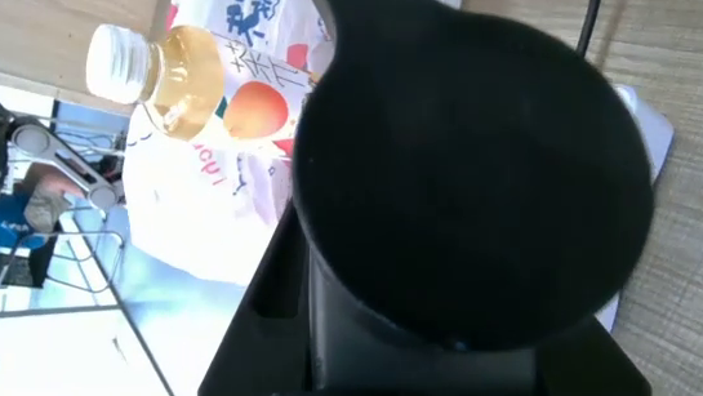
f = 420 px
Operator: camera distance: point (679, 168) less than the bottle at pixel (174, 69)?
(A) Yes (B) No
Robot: A
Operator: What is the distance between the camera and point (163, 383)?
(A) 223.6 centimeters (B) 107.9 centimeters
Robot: A
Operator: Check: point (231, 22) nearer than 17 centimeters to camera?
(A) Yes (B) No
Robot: B
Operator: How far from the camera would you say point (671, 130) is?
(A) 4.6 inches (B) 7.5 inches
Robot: B
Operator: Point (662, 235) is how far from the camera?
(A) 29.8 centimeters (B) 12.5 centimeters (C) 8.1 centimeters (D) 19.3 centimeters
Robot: D
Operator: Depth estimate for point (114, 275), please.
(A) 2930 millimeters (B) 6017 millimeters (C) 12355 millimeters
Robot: A
